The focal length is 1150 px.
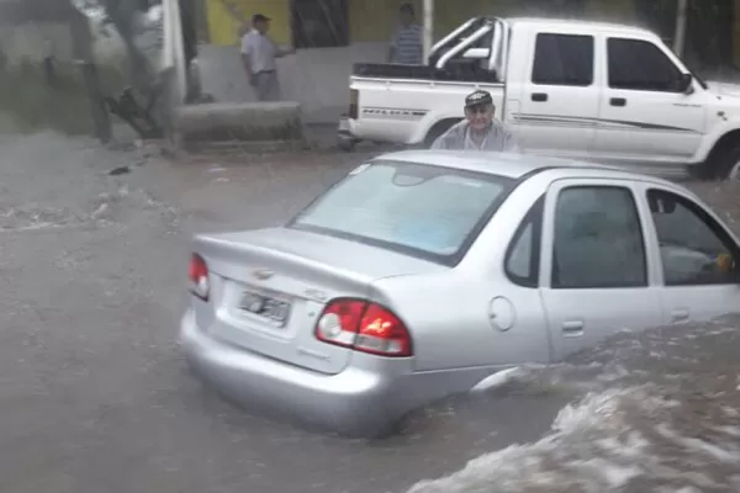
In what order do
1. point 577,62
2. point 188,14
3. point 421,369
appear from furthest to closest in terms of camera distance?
1. point 188,14
2. point 577,62
3. point 421,369

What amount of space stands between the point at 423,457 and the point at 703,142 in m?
9.02

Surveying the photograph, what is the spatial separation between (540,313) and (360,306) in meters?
0.94

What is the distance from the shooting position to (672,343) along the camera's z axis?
5.81 meters

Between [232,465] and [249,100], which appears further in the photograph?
[249,100]

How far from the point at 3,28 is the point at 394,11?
21.2ft

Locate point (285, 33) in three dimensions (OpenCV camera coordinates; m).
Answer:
(-1.38, -3.48, 18.77)

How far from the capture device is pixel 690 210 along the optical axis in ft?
20.5

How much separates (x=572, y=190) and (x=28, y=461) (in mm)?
2909

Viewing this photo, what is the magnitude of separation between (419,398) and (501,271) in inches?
28.3

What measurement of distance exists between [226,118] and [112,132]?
10.2 feet

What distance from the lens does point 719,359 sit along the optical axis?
578 cm

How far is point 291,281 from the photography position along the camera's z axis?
5.10 metres

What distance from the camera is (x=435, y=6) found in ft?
64.2

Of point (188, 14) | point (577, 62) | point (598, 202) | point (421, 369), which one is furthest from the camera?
point (188, 14)

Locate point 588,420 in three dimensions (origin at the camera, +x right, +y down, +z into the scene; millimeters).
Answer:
(946, 754, 4957)

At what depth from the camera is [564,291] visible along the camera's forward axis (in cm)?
546

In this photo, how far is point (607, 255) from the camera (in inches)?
227

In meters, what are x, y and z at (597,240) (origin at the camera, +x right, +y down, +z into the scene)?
(1.14, -0.03, 5.75)

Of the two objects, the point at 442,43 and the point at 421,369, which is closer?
the point at 421,369

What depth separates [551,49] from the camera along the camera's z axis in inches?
507

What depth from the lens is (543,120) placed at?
1296cm

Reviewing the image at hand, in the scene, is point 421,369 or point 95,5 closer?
point 421,369
